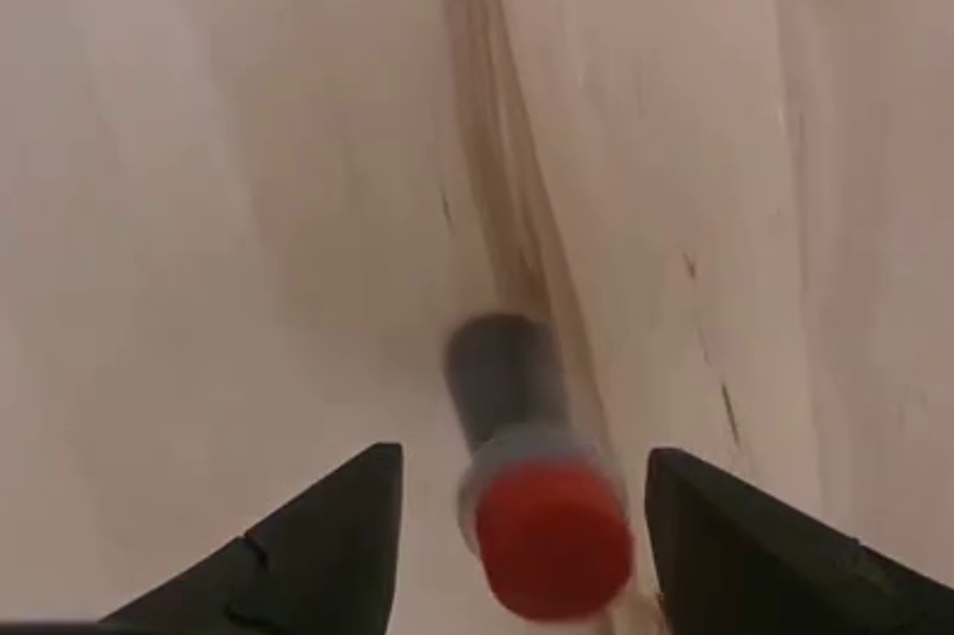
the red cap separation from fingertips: 27 millimetres
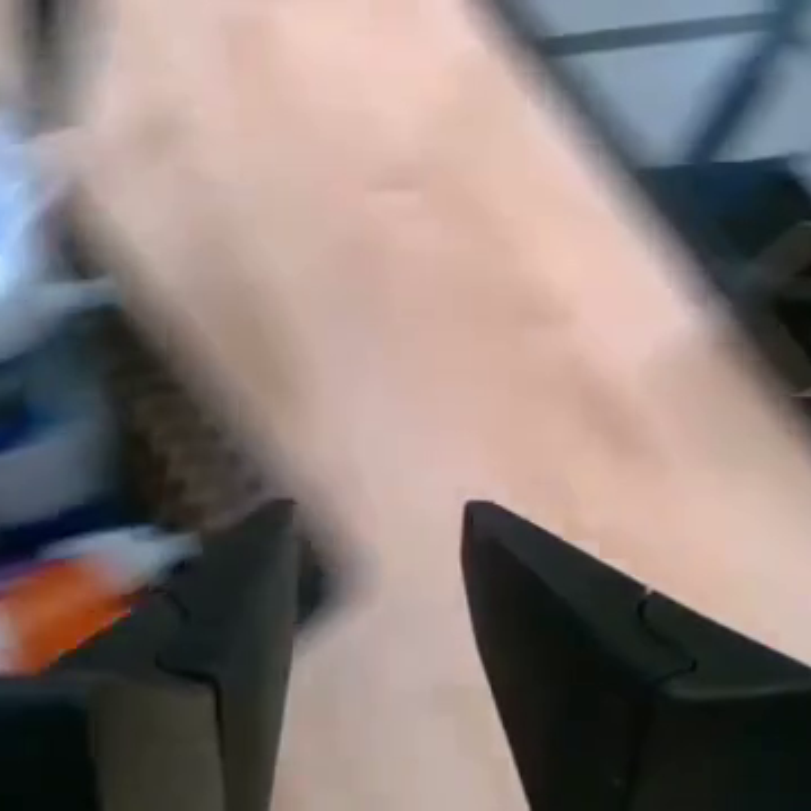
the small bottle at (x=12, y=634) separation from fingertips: 76 millimetres
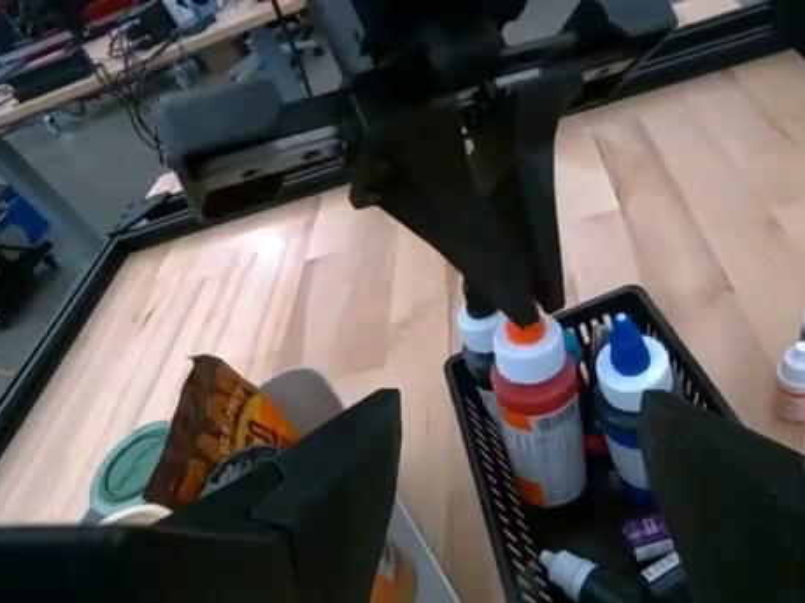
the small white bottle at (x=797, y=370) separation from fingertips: 200 millimetres
